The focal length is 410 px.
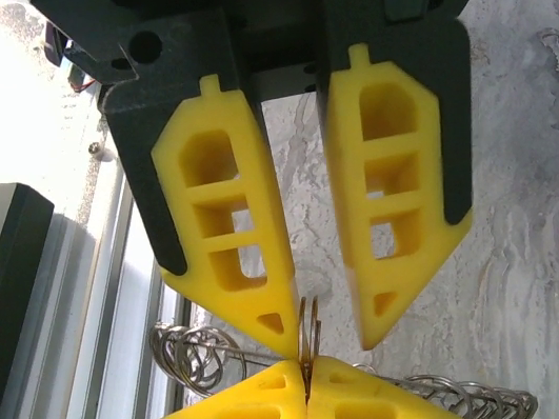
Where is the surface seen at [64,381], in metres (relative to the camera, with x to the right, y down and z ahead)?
(-0.127, 0.102, 0.245)

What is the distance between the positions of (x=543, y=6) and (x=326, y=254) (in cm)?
28.5

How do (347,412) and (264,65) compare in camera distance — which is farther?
(264,65)

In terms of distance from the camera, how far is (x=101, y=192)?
0.990ft

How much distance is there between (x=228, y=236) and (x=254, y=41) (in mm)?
48

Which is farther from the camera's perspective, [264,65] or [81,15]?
[264,65]

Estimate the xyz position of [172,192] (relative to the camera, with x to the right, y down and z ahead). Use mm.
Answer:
(-21, -3, 82)

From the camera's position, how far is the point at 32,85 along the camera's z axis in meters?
0.358

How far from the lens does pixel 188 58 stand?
0.079 meters

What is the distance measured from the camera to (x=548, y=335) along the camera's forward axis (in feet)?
0.731

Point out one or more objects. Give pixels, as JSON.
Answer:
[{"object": "keyring", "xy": [308, 325]}]

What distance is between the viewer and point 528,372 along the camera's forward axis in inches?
8.48

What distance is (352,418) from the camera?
7.0cm

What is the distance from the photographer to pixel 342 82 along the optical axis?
0.077 m

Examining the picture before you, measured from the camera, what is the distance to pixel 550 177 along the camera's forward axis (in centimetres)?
26.6

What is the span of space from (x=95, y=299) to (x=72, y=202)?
7.8 cm

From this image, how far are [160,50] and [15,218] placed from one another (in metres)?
0.225

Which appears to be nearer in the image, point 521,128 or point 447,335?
point 447,335
